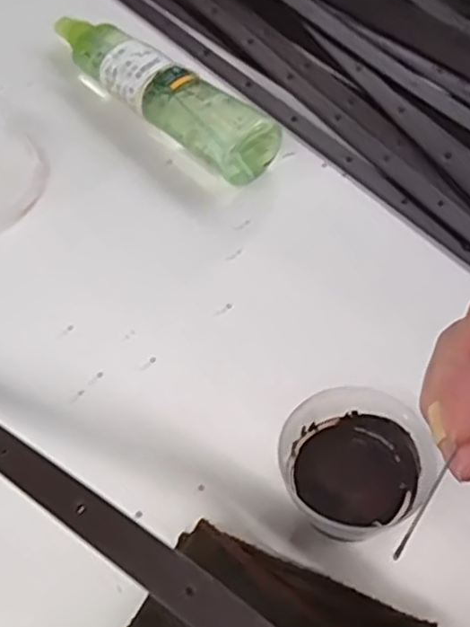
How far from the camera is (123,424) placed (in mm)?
349

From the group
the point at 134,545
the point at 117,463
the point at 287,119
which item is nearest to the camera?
the point at 134,545

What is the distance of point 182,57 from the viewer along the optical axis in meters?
0.539

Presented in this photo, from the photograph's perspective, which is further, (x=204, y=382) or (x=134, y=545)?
(x=204, y=382)

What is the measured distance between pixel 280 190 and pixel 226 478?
0.678 feet

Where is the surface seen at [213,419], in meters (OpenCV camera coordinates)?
(-0.011, 0.056, 0.350)

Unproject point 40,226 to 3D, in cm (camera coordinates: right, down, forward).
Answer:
(-12.6, -5.5, 44.4)

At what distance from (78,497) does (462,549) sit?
17.8 cm

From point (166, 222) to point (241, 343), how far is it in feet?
0.354

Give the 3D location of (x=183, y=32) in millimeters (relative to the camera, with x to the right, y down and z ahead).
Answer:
(-41, -222, 556)

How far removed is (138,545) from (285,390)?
0.157m

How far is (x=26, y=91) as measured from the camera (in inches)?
20.56

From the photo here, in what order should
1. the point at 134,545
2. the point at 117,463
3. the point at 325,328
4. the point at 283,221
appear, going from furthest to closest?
the point at 283,221 > the point at 325,328 > the point at 117,463 > the point at 134,545

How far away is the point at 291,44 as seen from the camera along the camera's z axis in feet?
1.737

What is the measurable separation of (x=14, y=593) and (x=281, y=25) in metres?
0.445

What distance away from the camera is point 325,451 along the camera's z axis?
311 millimetres

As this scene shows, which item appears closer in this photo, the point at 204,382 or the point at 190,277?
the point at 204,382

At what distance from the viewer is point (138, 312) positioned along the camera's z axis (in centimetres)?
39.3

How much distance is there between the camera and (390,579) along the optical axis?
0.294m

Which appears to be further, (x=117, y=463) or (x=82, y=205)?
(x=82, y=205)

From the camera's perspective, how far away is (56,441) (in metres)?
0.339

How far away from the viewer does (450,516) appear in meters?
0.309

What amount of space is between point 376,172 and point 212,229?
0.383ft
